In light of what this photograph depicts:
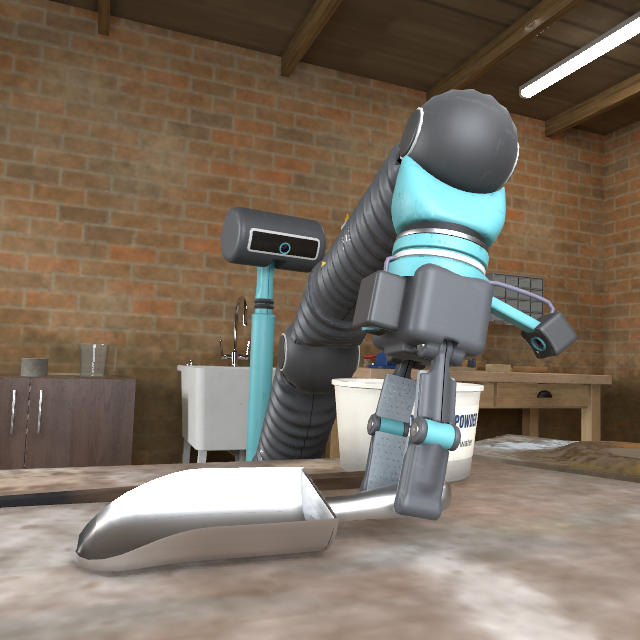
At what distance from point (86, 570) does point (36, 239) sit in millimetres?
2685

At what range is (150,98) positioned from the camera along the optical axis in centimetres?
285.0

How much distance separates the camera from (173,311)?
9.304 ft

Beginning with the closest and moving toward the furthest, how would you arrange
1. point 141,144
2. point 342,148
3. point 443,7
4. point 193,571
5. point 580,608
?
point 580,608 → point 193,571 → point 443,7 → point 141,144 → point 342,148

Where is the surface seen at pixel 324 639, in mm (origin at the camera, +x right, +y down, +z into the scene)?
(2, 126, 220)

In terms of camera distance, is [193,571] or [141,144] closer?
[193,571]

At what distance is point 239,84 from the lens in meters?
3.030

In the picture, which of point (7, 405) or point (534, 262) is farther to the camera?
point (534, 262)

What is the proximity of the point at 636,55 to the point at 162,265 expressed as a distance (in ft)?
9.037

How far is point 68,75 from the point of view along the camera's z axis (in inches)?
106.74

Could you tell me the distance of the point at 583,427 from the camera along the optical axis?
10.241 ft

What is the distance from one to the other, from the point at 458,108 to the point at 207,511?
0.297m

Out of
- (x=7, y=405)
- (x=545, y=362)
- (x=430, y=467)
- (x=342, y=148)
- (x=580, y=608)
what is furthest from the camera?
(x=545, y=362)

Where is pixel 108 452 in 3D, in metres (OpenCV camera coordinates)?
(-0.873, 0.547, 2.297)

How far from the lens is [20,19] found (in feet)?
8.680

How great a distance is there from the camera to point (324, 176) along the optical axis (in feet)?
10.462

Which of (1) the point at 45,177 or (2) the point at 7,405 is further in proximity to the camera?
(1) the point at 45,177

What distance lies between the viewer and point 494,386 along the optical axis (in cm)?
287.6

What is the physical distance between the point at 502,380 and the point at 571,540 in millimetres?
2572

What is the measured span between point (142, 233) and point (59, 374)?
2.591 feet

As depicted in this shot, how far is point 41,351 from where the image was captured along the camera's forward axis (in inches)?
102.49

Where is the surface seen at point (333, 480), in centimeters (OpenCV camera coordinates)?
(1.2, 13.7, 47.6)

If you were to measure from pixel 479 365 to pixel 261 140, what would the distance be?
1819mm
